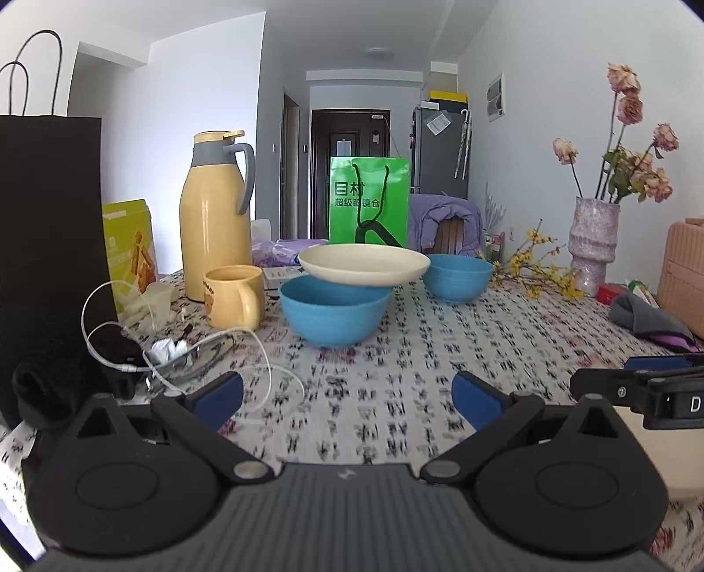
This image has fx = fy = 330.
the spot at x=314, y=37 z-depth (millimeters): 2886
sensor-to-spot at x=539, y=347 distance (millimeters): 429
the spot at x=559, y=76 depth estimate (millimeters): 1138
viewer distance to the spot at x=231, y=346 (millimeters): 415
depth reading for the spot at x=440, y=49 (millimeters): 2804
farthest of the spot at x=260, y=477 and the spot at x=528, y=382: spot at x=528, y=382
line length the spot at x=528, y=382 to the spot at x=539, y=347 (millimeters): 110
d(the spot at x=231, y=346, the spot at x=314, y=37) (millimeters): 3869
